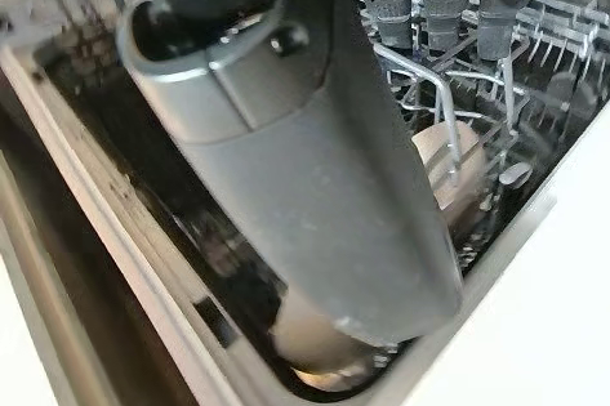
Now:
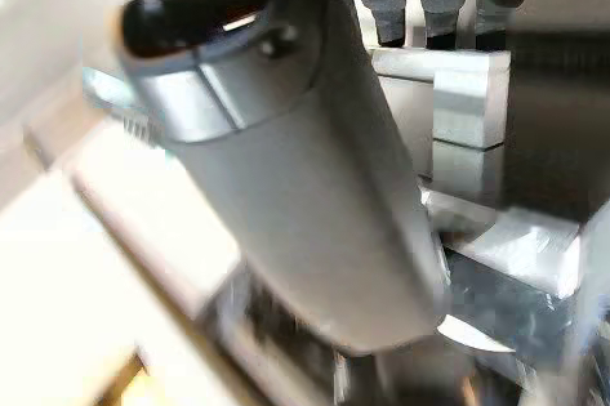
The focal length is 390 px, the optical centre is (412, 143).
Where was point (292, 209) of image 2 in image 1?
moved
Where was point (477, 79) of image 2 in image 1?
moved
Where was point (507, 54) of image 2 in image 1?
moved
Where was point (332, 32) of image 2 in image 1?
on the gripper
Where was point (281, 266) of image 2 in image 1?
on the gripper
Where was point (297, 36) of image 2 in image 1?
on the gripper
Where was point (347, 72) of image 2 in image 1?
on the gripper
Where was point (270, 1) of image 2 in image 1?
on the gripper
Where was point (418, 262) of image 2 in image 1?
on the gripper
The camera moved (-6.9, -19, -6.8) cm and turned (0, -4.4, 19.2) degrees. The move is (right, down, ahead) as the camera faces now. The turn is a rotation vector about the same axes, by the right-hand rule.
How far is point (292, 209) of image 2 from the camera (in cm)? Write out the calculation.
Same point in image 1: it moved, so can't triangulate
Depth by eye ≈ 6.4 cm
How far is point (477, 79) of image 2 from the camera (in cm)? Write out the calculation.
Same point in image 1: it moved, so can't triangulate
Depth by eye ≈ 11.8 cm
